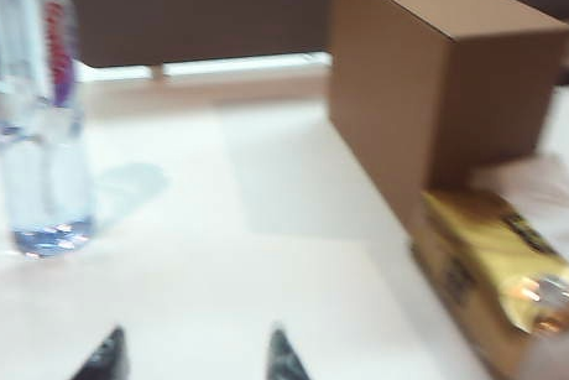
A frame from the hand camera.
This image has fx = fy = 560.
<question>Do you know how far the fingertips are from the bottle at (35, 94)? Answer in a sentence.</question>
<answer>The bottle at (35, 94) lies roughly 30.9 centimetres from the fingertips.</answer>
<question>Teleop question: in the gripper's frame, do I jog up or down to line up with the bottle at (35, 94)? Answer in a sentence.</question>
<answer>For pointing at the bottle at (35, 94), the required vertical shift in the gripper's own frame is down.</answer>
